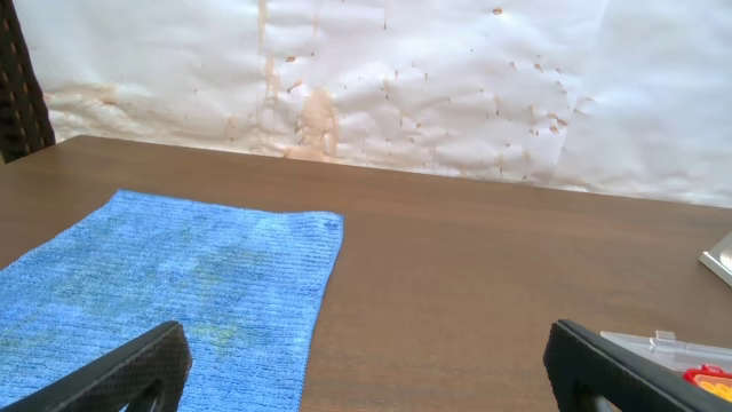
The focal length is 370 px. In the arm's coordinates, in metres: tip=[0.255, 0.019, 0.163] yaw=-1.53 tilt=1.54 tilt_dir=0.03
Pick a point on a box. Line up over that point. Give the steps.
Box: pixel (686, 355)
Where the gripper would land: below the image
Gap right in the image: about 0.291 m
Gap up in the image: about 0.167 m
Image right, in the arm's axes = (cos(yaw), sin(yaw)) = (cos(-1.53), sin(-1.53)) = (0.041, -0.999)
Image up, in the arm's axes = (-sin(yaw), cos(yaw)) = (0.999, 0.041)
Move = gap right * image right + gap up * image up = 0.291 * (0.041, -0.999) + 0.167 * (0.999, 0.041) = (0.179, -0.284) m
New position = tip + move = (0.255, 0.019) + (0.179, -0.284) = (0.434, -0.265) m
Length of the move = sqrt(0.179^2 + (-0.284)^2) = 0.336 m
Already lined up (within 0.02 m)? 0.336 >= 0.02, so no
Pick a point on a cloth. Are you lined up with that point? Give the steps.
Cloth: pixel (172, 275)
Where the gripper would land: below the image
Gap right in the image: about -0.177 m
Gap up in the image: about 0.201 m
Image right, in the arm's axes = (cos(yaw), sin(yaw)) = (cos(-1.53), sin(-1.53)) = (0.041, -0.999)
Image up, in the arm's axes = (-sin(yaw), cos(yaw)) = (0.999, 0.041)
Move = gap right * image right + gap up * image up = -0.177 * (0.041, -0.999) + 0.201 * (0.999, 0.041) = (0.194, 0.185) m
New position = tip + move = (0.255, 0.019) + (0.194, 0.185) = (0.449, 0.204) m
Length of the move = sqrt(0.194^2 + 0.185^2) = 0.268 m
Lined up (within 0.02 m)? 0.268 >= 0.02, so no
